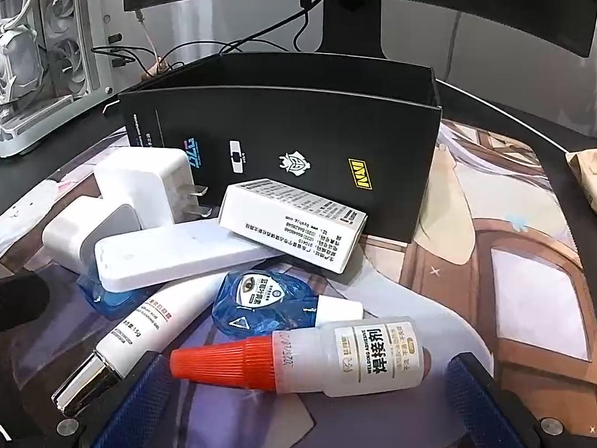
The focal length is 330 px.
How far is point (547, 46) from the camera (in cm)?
32.9
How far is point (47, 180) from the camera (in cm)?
23.4
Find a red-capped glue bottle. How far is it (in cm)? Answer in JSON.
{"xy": [375, 355], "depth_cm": 10.0}
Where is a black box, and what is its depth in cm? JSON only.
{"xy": [348, 129], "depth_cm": 13.4}
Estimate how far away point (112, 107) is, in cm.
37.1
